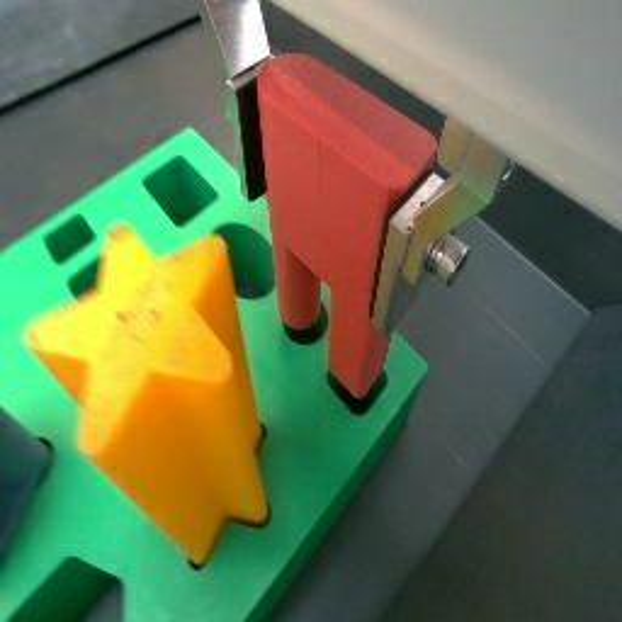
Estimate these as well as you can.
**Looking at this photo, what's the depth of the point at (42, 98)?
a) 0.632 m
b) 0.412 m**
b)

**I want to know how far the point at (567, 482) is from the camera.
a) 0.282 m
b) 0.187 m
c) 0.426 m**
b)

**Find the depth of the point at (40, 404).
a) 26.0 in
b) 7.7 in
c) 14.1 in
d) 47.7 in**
b)

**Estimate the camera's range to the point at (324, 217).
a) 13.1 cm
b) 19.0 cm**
a)

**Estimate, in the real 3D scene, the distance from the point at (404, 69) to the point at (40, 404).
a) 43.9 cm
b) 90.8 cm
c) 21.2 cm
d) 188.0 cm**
c)

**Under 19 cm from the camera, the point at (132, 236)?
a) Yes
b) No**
a)

